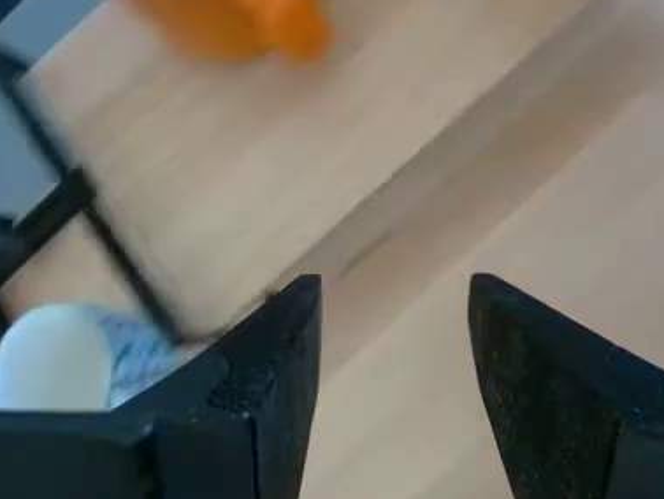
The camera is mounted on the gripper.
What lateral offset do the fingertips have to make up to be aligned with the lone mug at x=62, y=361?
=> left by 17.6 cm
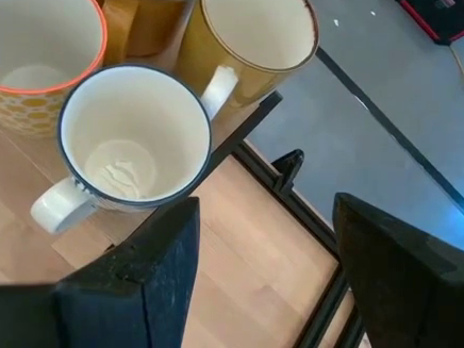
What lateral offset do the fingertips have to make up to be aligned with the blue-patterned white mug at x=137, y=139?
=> left by 8.2 cm
